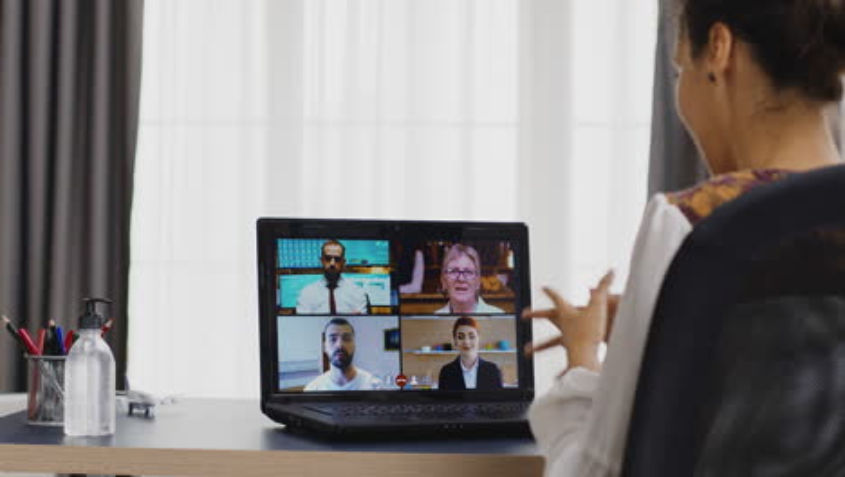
**Please report the distance between the lens and the laptop keyboard near (428, 411). [cm] Return JSON.**
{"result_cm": 230}

**Please report the distance between the lens and the hand sanitizer bottle near (89, 378). [cm] Return JSON.**
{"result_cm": 221}

**Please report the distance between the lens and the laptop near (394, 324). [cm] Return JSON.**
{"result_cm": 240}

**Please report the distance between the lens and the pen holder near (46, 391). [cm] Return JSON.**
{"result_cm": 231}

